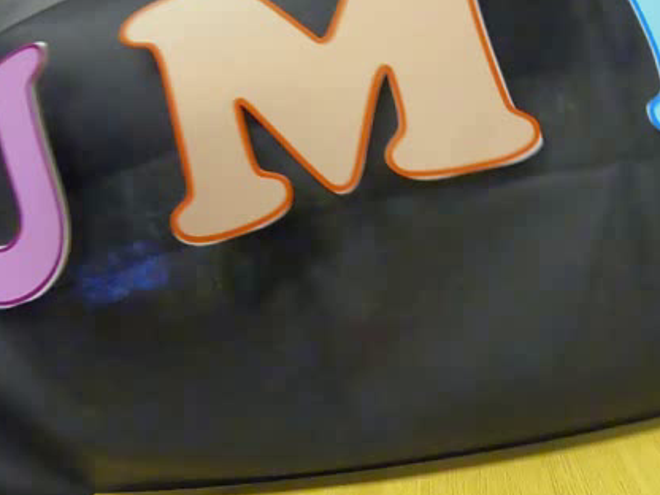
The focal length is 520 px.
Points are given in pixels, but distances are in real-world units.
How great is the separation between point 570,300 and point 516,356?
0.279 ft

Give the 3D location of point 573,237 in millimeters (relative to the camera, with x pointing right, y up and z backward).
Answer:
(229, 19, -450)

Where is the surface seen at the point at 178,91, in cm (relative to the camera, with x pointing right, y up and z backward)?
(-15.7, 18.5, -48.3)

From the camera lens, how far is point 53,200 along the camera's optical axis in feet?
1.659

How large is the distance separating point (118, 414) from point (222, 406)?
5.70 inches

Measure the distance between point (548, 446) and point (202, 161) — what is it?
51.6 cm

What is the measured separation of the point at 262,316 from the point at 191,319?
8.0cm

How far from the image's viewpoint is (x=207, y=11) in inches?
18.60

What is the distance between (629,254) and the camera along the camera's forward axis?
44.0 centimetres

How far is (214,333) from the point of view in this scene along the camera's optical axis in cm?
52.4

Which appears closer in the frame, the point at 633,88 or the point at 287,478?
the point at 633,88

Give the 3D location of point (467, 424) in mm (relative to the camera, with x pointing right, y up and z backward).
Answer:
(145, -214, -501)

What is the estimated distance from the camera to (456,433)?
50.6cm

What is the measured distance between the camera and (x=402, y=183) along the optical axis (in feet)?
1.544

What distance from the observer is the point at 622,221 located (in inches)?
17.25

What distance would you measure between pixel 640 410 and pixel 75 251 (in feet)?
2.182

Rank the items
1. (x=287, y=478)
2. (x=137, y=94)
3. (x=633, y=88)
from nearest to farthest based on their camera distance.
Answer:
1. (x=633, y=88)
2. (x=137, y=94)
3. (x=287, y=478)

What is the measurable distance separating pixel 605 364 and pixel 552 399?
0.072 metres

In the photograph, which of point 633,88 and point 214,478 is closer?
point 633,88

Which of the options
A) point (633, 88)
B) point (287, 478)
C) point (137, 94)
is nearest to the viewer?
point (633, 88)

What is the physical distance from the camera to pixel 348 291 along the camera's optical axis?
495 mm

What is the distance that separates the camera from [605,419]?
478 millimetres
